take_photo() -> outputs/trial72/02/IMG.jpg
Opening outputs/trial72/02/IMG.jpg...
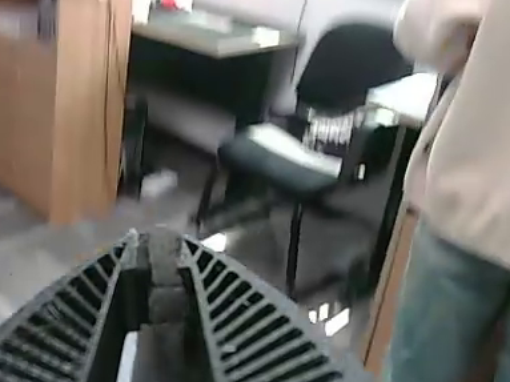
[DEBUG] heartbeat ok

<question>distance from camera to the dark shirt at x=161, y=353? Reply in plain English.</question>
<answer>The dark shirt at x=161, y=353 appears at a camera distance of 12 cm.</answer>
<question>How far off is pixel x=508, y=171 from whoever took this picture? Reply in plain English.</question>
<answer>Pixel x=508, y=171 appears at a camera distance of 76 cm.</answer>
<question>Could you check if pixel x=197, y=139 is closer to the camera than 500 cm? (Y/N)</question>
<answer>Y.</answer>
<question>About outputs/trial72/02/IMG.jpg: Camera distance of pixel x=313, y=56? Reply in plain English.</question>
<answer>The z-distance from the camera to pixel x=313, y=56 is 224 cm.</answer>
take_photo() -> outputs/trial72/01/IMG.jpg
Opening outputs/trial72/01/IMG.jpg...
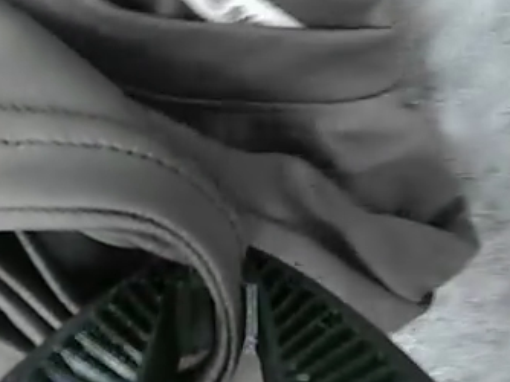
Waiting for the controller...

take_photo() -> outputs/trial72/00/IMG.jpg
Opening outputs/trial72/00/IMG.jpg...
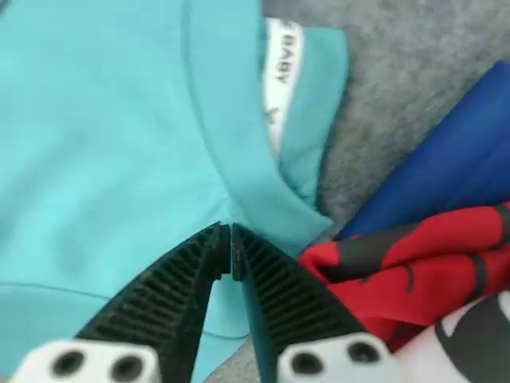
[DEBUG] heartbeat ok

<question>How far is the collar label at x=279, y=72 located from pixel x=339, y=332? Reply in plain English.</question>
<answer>Between the collar label at x=279, y=72 and pixel x=339, y=332, the distance is 8 cm.</answer>
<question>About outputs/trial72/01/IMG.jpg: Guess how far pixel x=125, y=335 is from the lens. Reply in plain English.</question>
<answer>Measured from the camera, pixel x=125, y=335 is 10 cm away.</answer>
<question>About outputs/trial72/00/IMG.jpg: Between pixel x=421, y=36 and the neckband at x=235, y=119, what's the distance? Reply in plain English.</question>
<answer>distance from pixel x=421, y=36 to the neckband at x=235, y=119 is roughly 6 cm</answer>
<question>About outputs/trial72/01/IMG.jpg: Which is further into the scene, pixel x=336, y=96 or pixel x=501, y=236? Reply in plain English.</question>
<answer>Of pixel x=336, y=96 and pixel x=501, y=236, the one sitting further away is pixel x=501, y=236.</answer>
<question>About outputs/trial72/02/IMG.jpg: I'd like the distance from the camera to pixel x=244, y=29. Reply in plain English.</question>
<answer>In camera coordinates, pixel x=244, y=29 has a depth of 232 cm.</answer>
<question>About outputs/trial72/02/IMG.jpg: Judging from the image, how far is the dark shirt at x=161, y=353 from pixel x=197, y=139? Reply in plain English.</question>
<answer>The distance separating the dark shirt at x=161, y=353 and pixel x=197, y=139 is roughly 257 cm.</answer>
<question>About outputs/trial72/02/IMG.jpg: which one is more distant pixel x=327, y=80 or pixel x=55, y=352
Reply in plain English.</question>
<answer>Of the two, pixel x=327, y=80 and pixel x=55, y=352, the farther is pixel x=327, y=80.</answer>
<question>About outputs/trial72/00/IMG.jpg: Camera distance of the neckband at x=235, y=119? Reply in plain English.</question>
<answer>The neckband at x=235, y=119 is at a depth of 12 cm.</answer>
